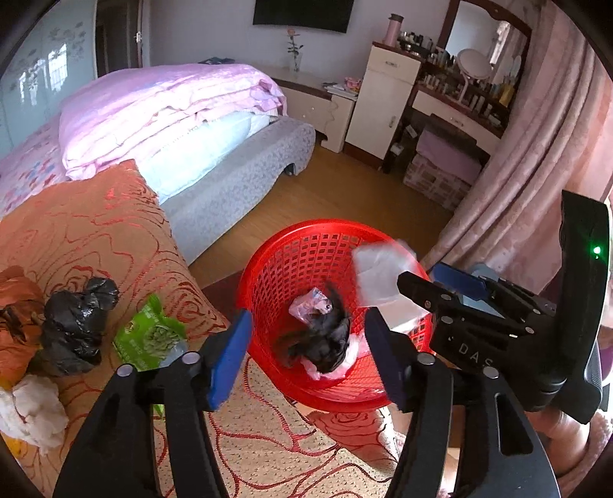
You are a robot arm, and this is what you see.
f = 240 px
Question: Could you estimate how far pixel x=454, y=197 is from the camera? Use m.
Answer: Roughly 1.23 meters.

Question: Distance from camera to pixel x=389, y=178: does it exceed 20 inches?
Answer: Yep.

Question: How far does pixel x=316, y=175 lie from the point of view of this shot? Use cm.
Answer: Roughly 124 centimeters.

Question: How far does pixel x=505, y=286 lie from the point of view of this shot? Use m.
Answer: Roughly 0.14 meters.

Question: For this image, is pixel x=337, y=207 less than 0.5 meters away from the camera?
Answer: Nope.

